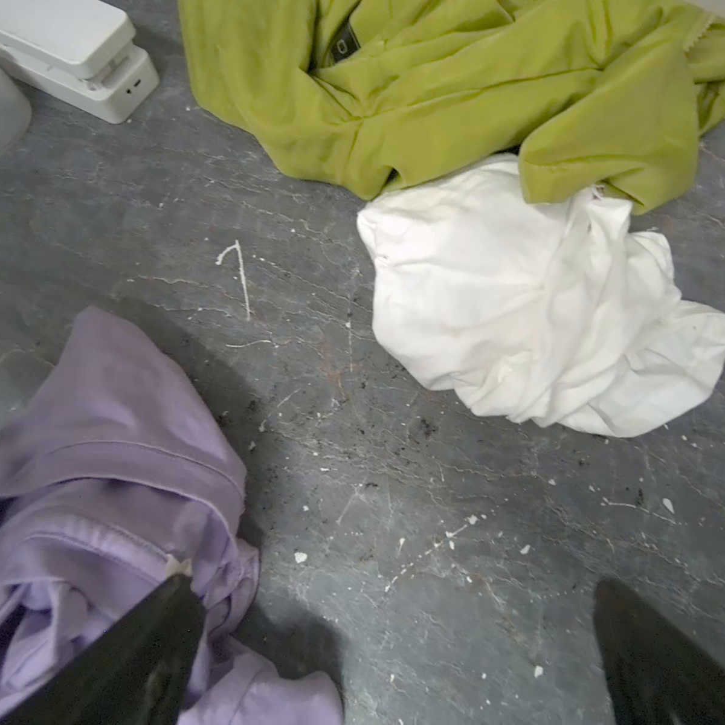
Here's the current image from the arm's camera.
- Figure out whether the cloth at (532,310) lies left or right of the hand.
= right
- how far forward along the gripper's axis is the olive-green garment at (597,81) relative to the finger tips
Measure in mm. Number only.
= 200
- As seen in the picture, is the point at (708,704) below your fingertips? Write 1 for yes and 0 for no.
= 1
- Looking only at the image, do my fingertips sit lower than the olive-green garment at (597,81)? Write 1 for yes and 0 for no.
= 1
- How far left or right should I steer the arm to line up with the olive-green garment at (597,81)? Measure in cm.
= 11.2 right
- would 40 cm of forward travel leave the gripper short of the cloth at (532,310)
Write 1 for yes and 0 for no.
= 0
